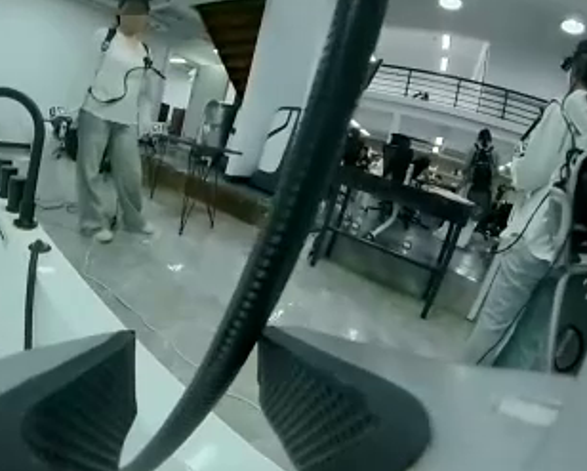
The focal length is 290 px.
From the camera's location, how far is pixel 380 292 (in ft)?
8.282

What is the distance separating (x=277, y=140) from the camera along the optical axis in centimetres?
332.1

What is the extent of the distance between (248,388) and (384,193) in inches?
65.19

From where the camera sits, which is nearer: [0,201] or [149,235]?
[0,201]

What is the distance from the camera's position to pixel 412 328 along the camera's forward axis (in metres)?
2.119

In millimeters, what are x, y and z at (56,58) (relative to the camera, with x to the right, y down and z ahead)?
(-3252, -2564, 2668)

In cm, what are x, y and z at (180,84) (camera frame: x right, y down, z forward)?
(-220.6, -314.8, 511.8)

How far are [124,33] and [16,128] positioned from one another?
3.189m

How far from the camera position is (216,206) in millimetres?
3206

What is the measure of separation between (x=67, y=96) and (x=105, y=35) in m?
3.120

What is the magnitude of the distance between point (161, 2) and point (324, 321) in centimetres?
465.3

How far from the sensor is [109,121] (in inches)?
55.30

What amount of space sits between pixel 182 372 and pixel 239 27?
4390 millimetres

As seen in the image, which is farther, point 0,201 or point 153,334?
point 153,334

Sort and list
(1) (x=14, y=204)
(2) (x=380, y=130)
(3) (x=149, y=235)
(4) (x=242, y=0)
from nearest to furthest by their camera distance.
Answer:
(1) (x=14, y=204) < (3) (x=149, y=235) < (4) (x=242, y=0) < (2) (x=380, y=130)

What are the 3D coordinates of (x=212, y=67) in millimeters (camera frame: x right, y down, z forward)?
(-1478, -3429, 5097)

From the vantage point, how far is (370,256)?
331.4 cm

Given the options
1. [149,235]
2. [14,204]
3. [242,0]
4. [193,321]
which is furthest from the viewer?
[242,0]

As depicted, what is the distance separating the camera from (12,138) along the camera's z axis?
2582 millimetres

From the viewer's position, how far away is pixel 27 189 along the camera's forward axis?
1.394ft

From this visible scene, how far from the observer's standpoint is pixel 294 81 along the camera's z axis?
310.6cm

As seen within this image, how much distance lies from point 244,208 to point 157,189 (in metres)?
1.135
